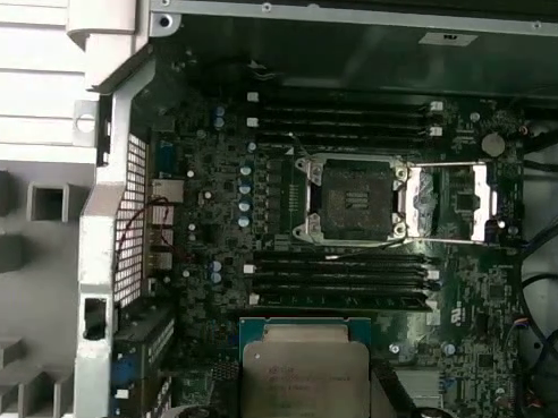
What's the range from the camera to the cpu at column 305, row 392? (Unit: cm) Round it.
Approx. 15 cm
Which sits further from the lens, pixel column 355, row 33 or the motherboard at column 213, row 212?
The motherboard at column 213, row 212
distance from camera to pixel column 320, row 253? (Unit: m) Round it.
Approx. 0.37 m
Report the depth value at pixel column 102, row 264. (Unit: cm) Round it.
Approx. 21 cm
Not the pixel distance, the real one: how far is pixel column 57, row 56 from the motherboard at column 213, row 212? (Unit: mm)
Approx. 192 mm
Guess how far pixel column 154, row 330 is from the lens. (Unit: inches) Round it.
Approx. 11 in
